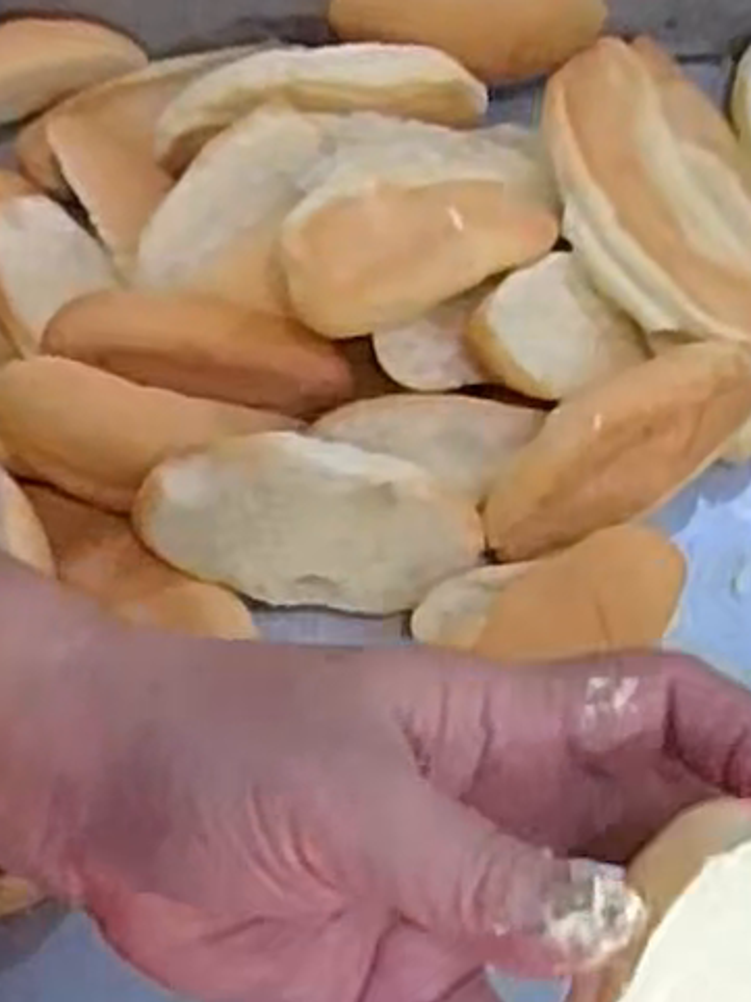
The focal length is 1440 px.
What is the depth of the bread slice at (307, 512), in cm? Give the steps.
Edge pixels: (142, 484), (477, 565)
Physical size ≈ 9.3 cm
Size in pixels = √((477 − 142)² + (565 − 484)²) = 345 px
Depth = focal length × physical size ÷ size in pixels = 1440 × 9.3 ÷ 345 = 38.8 cm
